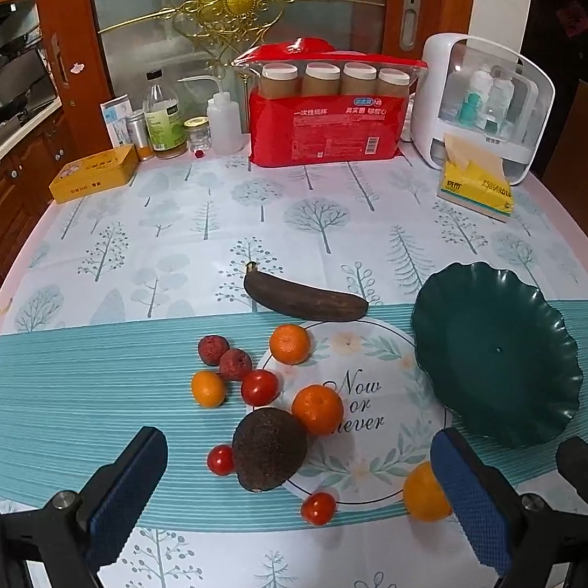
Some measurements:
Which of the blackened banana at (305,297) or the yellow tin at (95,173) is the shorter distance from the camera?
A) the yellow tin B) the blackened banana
B
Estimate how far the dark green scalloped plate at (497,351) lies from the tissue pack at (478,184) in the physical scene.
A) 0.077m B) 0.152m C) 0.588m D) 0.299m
D
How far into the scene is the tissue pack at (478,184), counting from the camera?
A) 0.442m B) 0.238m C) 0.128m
A
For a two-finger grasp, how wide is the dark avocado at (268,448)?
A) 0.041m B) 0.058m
B
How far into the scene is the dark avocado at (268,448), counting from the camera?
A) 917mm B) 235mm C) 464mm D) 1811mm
B
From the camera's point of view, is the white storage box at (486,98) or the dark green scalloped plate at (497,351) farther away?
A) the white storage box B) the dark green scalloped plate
A
